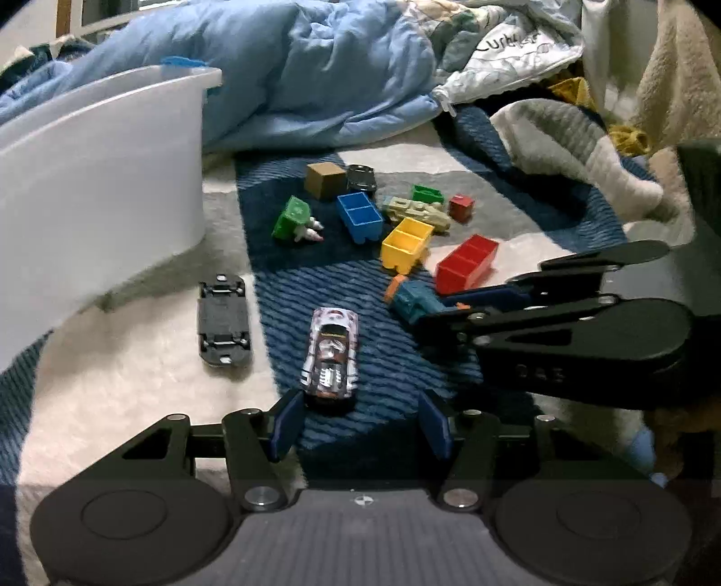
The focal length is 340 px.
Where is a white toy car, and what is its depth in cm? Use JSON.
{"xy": [331, 356], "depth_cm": 16.8}
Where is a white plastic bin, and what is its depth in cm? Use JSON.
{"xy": [99, 180], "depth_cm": 14.0}
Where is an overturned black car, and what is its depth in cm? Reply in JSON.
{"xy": [223, 320], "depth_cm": 17.8}
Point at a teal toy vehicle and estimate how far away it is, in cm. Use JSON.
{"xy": [412, 300], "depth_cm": 20.0}
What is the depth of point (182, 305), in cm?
19.9
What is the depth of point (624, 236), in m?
0.288
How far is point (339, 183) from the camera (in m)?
0.309
